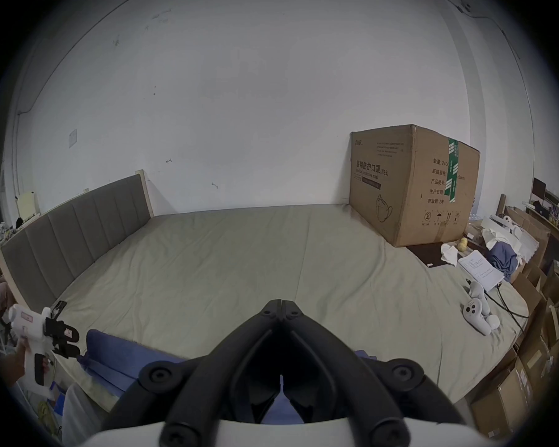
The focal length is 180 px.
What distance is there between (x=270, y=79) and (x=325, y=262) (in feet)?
3.56

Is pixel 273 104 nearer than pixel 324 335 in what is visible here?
No

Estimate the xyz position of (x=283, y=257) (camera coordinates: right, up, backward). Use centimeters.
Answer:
(1.3, -12.0, -60.6)

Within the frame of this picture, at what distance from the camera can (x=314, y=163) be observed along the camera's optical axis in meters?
1.08

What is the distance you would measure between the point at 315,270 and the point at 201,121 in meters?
1.10

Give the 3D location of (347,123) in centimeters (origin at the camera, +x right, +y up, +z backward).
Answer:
(43.7, 65.0, -97.3)

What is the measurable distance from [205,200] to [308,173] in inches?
28.92

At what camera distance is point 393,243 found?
641 millimetres

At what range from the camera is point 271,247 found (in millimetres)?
673

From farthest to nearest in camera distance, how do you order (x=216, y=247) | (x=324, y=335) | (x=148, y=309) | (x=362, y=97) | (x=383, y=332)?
(x=362, y=97)
(x=216, y=247)
(x=148, y=309)
(x=383, y=332)
(x=324, y=335)

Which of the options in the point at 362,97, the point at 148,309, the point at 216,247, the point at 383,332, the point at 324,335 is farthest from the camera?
the point at 362,97

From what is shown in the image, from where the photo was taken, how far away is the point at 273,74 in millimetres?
839

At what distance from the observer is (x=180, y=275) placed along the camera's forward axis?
1.701 feet

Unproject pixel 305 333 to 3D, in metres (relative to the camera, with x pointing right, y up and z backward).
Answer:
(0.012, -0.051, -0.071)

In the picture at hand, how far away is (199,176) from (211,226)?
0.44m

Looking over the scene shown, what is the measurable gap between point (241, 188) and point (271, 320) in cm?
112.4

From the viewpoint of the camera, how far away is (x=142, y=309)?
364 mm

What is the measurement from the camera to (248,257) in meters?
0.61

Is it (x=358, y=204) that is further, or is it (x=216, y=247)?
(x=358, y=204)

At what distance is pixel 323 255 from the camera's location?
605 mm

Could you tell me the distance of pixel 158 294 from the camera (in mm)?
427

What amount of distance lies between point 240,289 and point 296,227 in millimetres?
447

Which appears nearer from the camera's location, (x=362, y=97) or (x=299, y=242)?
(x=299, y=242)
